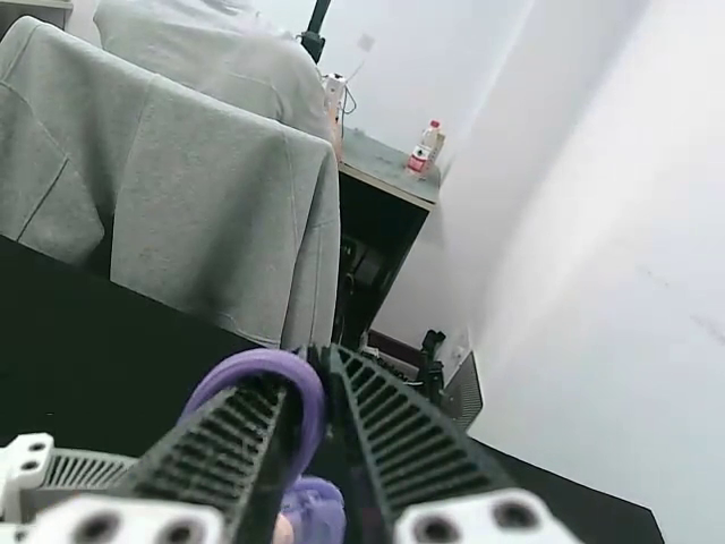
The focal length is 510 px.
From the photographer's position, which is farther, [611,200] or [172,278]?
[611,200]

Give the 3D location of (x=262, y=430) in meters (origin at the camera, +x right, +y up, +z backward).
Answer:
(-0.018, -0.032, -0.101)

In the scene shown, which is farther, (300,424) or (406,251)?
(406,251)

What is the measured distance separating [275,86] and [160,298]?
47.4 cm

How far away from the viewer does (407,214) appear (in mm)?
1940

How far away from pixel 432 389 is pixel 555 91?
1.070 metres

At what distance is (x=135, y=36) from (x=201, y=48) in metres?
0.111

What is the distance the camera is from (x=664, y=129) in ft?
3.627

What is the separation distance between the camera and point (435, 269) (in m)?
1.955

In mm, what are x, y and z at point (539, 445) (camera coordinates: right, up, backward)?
(374, -362, -1032)

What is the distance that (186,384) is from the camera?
0.544 m

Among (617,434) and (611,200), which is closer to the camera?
(617,434)

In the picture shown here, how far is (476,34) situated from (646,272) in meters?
1.178

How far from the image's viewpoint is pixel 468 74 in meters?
1.833

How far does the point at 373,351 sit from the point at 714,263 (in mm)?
1386

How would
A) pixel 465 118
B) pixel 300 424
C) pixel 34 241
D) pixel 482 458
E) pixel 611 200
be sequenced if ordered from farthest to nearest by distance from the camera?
pixel 465 118 → pixel 611 200 → pixel 34 241 → pixel 300 424 → pixel 482 458

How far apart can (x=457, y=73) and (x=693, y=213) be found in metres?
1.153

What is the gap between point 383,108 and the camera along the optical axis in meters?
1.969

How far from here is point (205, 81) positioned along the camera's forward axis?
3.049ft

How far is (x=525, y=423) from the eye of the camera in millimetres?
1126

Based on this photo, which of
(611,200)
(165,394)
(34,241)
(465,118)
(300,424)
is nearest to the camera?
(300,424)

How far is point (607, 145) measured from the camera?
4.450 feet

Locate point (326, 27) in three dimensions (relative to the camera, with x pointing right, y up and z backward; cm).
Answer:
(-10.2, 89.5, -192.2)
